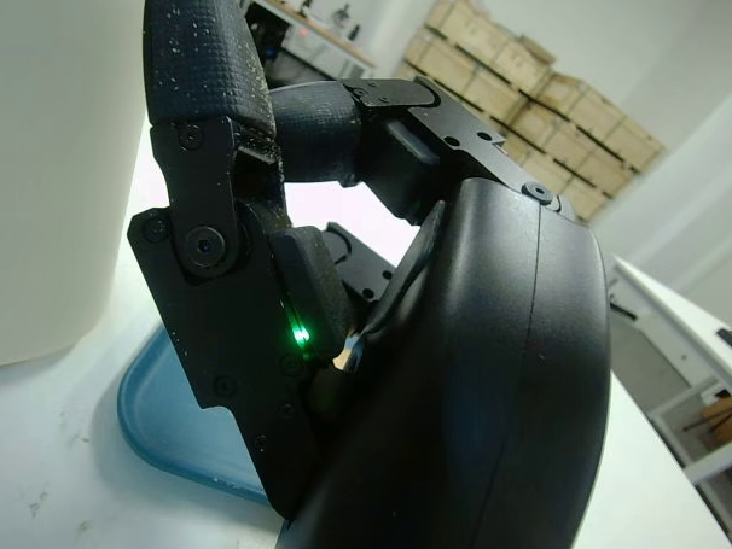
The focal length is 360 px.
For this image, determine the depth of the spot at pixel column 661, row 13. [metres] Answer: 2.76 m
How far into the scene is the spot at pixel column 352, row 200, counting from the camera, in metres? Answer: 0.50 m
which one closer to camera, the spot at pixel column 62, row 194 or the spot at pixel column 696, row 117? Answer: the spot at pixel column 62, row 194
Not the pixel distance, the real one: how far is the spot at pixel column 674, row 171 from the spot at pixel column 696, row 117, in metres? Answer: 0.43 m
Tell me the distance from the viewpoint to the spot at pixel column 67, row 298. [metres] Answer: 0.14 m
